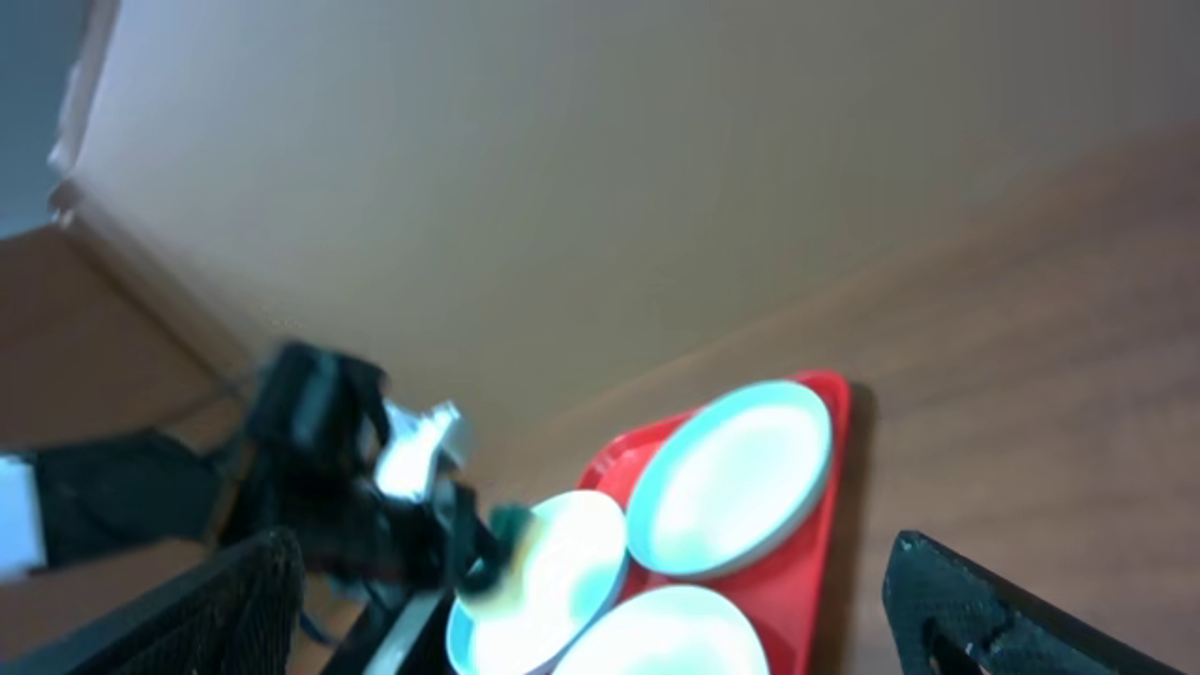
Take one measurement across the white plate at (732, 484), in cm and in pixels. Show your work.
Actual size ≈ 17.8 cm
Opposite edges: (649, 566), (818, 397)
Size in the image = √((818 - 649)² + (566 - 397)²) = 239 px
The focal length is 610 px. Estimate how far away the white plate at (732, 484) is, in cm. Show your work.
Depth = focal length · actual size / size in the image = 610 · 17.8 / 239 = 45.4 cm
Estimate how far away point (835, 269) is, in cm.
60.6
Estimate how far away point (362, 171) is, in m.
0.75
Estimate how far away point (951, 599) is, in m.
0.08
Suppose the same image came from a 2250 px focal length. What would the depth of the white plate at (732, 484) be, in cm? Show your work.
Depth = focal length · actual size / size in the image = 2250 · 17.8 / 239 = 167.6 cm
